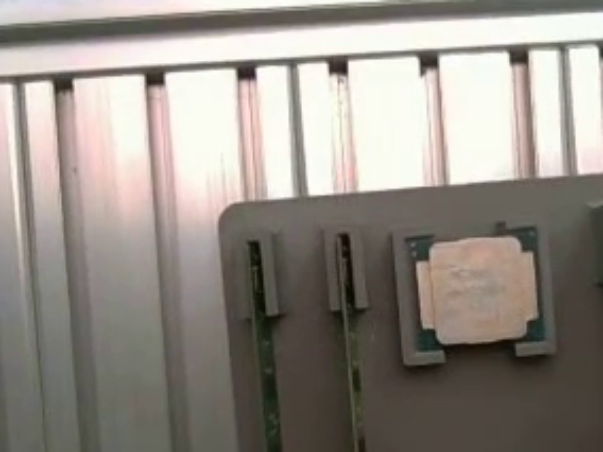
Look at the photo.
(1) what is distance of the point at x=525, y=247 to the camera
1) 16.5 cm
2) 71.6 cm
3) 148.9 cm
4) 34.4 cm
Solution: 4
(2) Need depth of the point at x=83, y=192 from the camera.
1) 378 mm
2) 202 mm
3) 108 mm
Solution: 1
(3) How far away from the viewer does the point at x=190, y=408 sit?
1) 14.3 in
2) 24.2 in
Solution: 1
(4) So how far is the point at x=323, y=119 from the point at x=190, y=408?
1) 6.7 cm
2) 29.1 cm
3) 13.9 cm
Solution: 3
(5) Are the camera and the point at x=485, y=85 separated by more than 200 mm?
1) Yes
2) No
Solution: 1
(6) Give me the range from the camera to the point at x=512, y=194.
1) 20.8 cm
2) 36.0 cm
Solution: 2
